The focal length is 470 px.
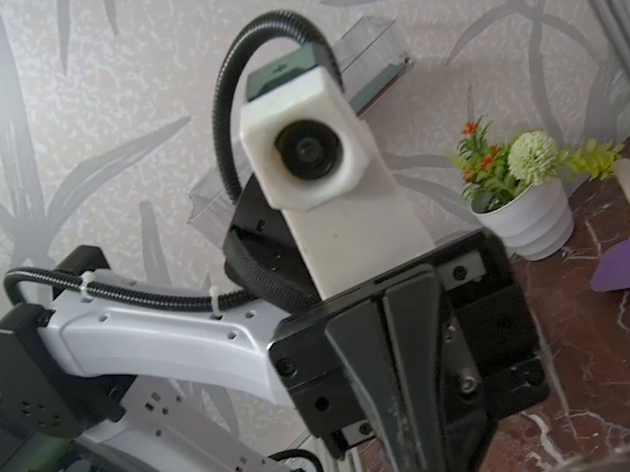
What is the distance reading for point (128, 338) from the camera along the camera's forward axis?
340 mm

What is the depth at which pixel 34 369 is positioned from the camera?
1.153 ft

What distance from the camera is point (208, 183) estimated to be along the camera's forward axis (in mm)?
711

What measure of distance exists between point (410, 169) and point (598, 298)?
1.162 ft

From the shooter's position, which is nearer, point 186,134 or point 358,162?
point 358,162

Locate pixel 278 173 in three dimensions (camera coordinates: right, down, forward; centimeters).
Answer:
(-1.0, -1.7, 15.5)

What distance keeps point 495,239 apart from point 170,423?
1.170 ft

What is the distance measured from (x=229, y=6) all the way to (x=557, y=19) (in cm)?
49.4

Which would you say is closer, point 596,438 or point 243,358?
point 243,358

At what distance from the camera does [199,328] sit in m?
0.330

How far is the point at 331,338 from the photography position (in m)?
0.164

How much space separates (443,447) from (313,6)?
69.0 cm

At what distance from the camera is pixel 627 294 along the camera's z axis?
19.45 inches

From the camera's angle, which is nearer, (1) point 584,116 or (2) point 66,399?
(2) point 66,399

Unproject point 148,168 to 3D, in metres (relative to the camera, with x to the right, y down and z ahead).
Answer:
(-0.229, -0.085, 0.744)

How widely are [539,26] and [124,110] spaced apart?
0.625 meters

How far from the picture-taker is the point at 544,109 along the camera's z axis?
0.760m

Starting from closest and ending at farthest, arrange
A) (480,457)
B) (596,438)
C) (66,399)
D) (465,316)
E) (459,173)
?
(480,457) → (465,316) → (66,399) → (596,438) → (459,173)

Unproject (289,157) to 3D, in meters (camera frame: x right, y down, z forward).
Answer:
(-0.007, -0.022, 0.156)

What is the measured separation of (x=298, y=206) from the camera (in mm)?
160

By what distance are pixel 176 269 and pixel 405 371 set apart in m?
0.685

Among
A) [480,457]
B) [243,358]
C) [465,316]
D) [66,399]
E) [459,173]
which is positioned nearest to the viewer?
[480,457]

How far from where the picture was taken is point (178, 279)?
0.784 m
